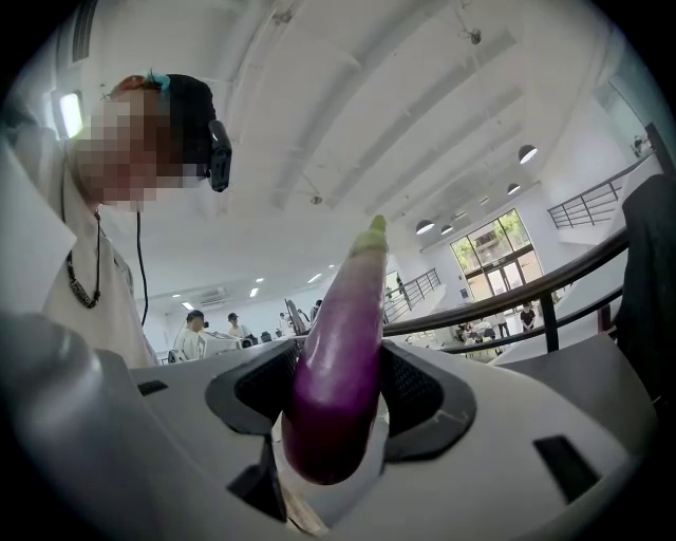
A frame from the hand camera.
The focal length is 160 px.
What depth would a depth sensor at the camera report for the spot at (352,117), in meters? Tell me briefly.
In this image, the depth of the spot at (352,117) is roughly 2.02 m.
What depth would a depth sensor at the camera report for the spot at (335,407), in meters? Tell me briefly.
In this image, the depth of the spot at (335,407) is roughly 0.06 m.
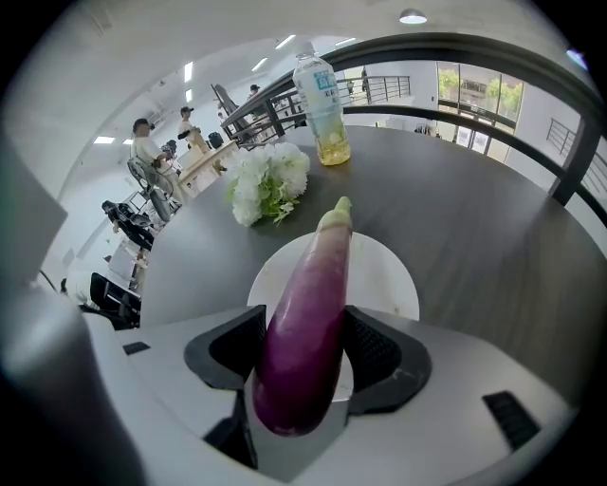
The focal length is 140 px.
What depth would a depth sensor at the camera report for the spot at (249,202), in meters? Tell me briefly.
In this image, the depth of the spot at (249,202) is roughly 0.20 m.
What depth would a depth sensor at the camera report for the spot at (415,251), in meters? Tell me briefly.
In this image, the depth of the spot at (415,251) is roughly 0.13 m.
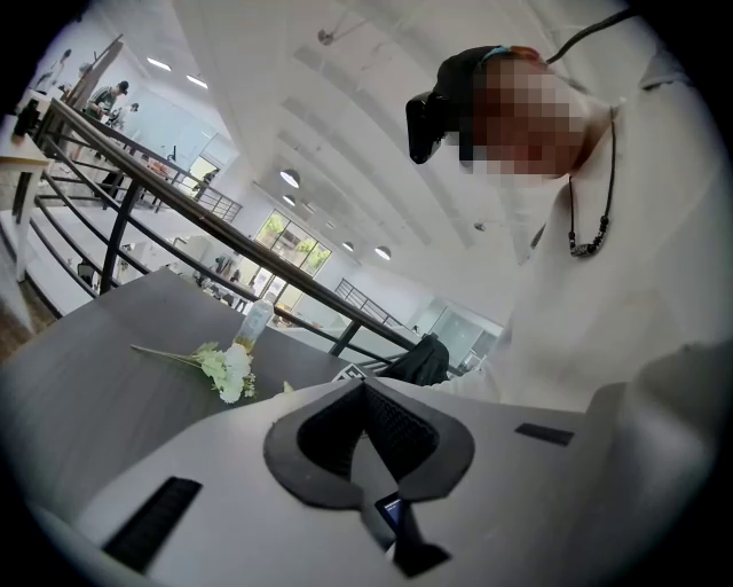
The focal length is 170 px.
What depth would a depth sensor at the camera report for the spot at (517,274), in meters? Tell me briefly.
In this image, the depth of the spot at (517,274) is roughly 3.01 m.
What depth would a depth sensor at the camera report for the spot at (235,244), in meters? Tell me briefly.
In this image, the depth of the spot at (235,244) is roughly 0.63 m.
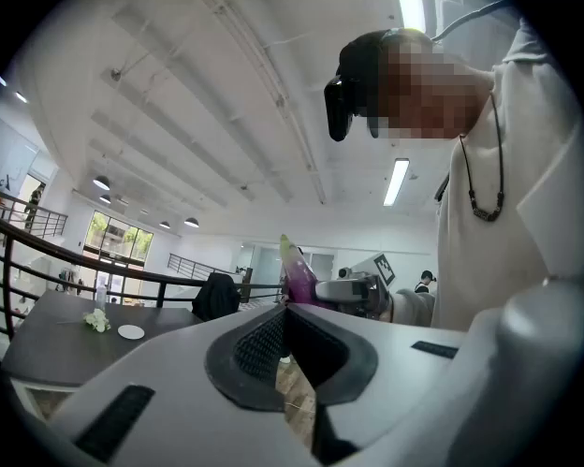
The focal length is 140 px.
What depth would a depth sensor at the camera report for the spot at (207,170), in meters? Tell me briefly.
In this image, the depth of the spot at (207,170) is roughly 3.54 m.
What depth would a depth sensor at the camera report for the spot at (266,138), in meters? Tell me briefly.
In this image, the depth of the spot at (266,138) is roughly 2.45 m.
